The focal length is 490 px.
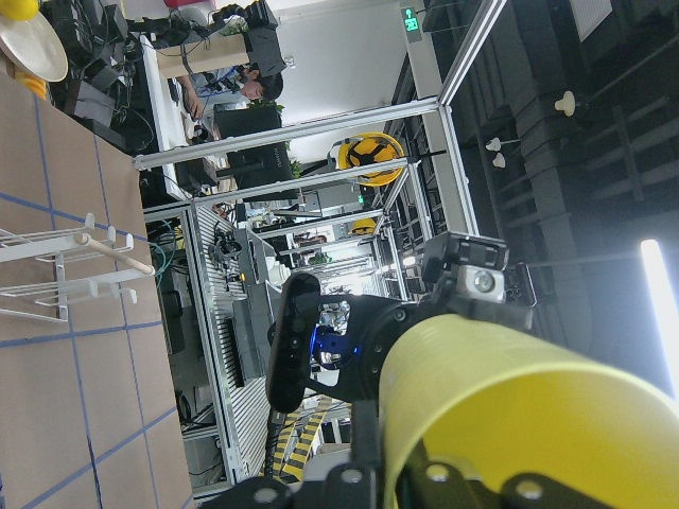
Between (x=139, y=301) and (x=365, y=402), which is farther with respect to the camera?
(x=139, y=301)

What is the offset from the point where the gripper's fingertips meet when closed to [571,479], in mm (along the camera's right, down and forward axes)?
(63, 17, 2)

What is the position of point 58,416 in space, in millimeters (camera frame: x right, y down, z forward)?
(-480, 271, 830)

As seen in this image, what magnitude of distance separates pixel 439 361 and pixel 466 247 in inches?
3.41

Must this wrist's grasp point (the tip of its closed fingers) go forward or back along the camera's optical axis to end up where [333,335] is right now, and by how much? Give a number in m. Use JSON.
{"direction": "forward", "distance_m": 0.146}

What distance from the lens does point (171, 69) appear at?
2.183 metres

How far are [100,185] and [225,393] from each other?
1066 millimetres

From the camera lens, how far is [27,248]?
2.244 ft

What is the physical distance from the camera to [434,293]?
0.246 metres

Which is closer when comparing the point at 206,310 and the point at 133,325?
the point at 133,325

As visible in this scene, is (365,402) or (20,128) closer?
(365,402)

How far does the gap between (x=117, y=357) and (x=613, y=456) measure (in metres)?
1.117

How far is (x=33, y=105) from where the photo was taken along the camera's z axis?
3.089ft

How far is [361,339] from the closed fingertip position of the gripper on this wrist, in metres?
0.140

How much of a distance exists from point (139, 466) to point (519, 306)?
3.696ft

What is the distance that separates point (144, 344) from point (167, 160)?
0.524 meters

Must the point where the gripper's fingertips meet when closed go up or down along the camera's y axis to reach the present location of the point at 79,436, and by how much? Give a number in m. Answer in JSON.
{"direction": "down", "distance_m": 0.265}

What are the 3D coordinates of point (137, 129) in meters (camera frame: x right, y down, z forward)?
(-0.594, -0.367, 1.425)

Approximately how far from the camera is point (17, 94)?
0.895 meters

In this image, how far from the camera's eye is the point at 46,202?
0.922 meters

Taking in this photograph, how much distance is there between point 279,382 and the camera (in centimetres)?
30.7

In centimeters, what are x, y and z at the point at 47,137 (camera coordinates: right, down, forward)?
(-58.4, -23.6, 97.2)

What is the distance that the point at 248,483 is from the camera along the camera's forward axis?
10.8 cm

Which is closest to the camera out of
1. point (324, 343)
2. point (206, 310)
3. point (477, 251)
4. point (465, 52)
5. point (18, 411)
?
point (477, 251)

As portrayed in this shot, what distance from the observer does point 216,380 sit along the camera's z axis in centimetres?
192.9

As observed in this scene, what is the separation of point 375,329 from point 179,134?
85.77 inches

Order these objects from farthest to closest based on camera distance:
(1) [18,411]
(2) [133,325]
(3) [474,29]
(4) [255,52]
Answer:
(4) [255,52], (2) [133,325], (3) [474,29], (1) [18,411]
